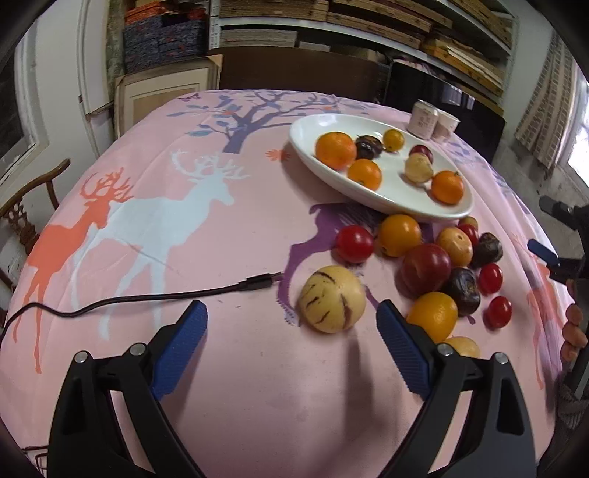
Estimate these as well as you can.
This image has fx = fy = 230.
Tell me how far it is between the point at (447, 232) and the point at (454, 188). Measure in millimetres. 81 millimetres.
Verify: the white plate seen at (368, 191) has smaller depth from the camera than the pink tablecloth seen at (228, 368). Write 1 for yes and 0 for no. 0
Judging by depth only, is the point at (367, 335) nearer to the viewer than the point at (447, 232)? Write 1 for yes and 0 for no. 1
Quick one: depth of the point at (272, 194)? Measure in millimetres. 221 millimetres.
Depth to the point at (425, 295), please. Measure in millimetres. 134 millimetres.
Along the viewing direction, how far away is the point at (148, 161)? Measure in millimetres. 233 millimetres.
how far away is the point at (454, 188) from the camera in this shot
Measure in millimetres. 215 millimetres.
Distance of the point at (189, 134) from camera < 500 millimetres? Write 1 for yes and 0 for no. 1
